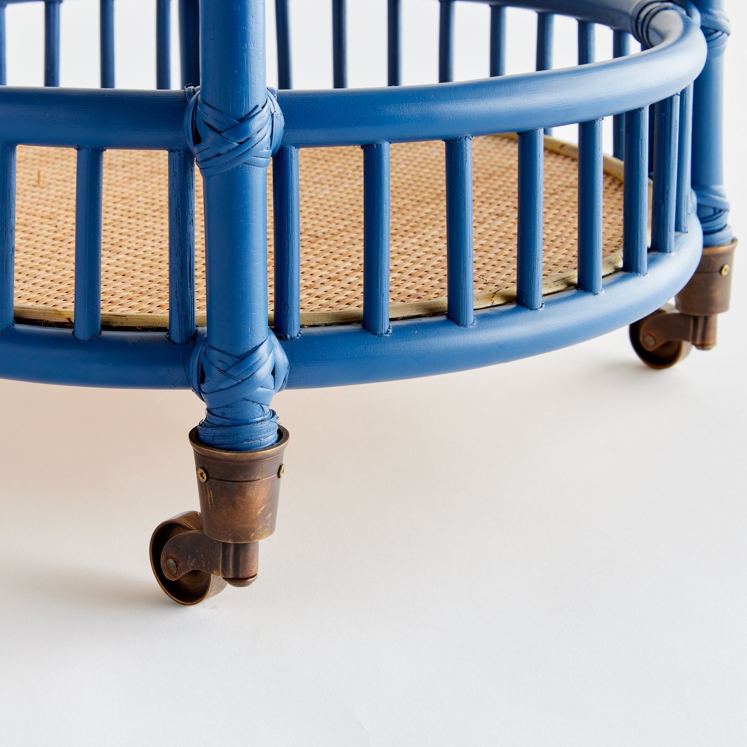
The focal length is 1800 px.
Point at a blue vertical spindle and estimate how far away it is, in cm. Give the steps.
Location: (288, 243)
Opposite edges: (286, 148), (288, 339)
Size in pixels = √((288 − 286)² + (339 − 148)²) = 191 px
Actual size ≈ 7.6 cm
Depth = focal length × actual size ÷ size in pixels = 1800 × 7.6 ÷ 191 = 71.6 cm
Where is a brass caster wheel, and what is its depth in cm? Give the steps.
Location: (189, 580)
Opposite edges: (168, 520), (196, 604)
Size in pixels = √((196 − 168)² + (604 − 520)²) = 89 px
Actual size ≈ 3.9 cm
Depth = focal length × actual size ÷ size in pixels = 1800 × 3.9 ÷ 89 = 78.9 cm
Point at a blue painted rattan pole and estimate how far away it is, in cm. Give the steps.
Location: (87, 243)
Opposite edges: (86, 339), (89, 148)
Size in pixels = √((89 − 86)² + (339 − 148)²) = 191 px
Actual size ≈ 7.6 cm
Depth = focal length × actual size ÷ size in pixels = 1800 × 7.6 ÷ 191 = 71.6 cm
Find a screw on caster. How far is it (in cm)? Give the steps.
Location: (220, 523)
Opposite edges: (174, 600), (278, 426)
Size in pixels = √((278 − 174)² + (600 − 426)²) = 203 px
Actual size ≈ 8.3 cm
Depth = focal length × actual size ÷ size in pixels = 1800 × 8.3 ÷ 203 = 73.6 cm
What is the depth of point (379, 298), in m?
0.734
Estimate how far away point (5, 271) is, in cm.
72.4
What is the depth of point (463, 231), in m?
0.731
